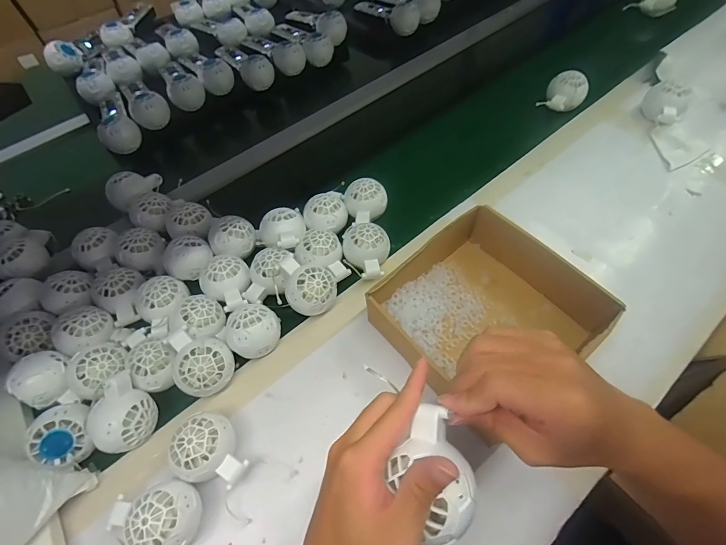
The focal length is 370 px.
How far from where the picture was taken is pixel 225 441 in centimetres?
36.8

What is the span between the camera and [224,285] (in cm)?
46.4

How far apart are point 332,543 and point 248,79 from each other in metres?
0.743

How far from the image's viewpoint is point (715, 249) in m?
0.481

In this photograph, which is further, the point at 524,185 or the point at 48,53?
the point at 48,53

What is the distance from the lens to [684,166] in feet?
1.820

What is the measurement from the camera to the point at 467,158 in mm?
751

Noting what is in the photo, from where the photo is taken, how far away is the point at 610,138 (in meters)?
0.590

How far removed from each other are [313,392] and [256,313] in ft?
0.371

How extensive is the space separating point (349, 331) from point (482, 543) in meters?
0.245

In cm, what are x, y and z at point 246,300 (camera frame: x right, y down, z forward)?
(-14.8, 3.6, 46.8)

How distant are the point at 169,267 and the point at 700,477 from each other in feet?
1.841

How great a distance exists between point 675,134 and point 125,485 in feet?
2.922

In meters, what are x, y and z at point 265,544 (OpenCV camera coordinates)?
(-0.095, 0.262, 0.353)

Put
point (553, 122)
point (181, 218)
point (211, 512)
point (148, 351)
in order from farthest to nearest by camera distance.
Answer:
point (553, 122) → point (181, 218) → point (148, 351) → point (211, 512)

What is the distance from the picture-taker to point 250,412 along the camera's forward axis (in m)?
0.418

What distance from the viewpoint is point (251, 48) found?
770 mm

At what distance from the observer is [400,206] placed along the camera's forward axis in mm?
872

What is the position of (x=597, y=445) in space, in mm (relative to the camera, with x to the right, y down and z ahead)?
(145, 107, 227)

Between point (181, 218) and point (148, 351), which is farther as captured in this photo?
point (181, 218)

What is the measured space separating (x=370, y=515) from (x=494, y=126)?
26.83 inches

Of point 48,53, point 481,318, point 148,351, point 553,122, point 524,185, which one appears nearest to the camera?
point 148,351

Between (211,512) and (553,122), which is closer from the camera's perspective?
(211,512)
